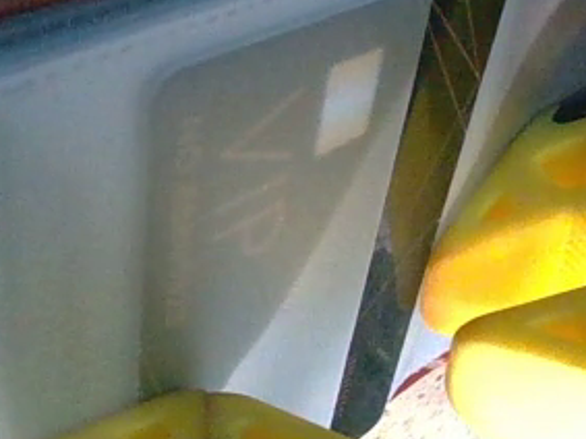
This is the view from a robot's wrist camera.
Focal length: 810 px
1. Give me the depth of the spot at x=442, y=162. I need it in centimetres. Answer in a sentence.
The camera sees the spot at x=442, y=162 at a depth of 11.7 centimetres.
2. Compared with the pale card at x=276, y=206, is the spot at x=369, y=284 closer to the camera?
No.
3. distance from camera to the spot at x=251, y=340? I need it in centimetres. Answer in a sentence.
From where the picture was taken, the spot at x=251, y=340 is about 10.0 centimetres away.
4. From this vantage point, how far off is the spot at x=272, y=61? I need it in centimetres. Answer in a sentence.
The spot at x=272, y=61 sits 7.6 centimetres from the camera.
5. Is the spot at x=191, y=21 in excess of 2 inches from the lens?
Yes.
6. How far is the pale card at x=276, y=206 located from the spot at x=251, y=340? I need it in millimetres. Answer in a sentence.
The pale card at x=276, y=206 and the spot at x=251, y=340 sit about 20 millimetres from each other.
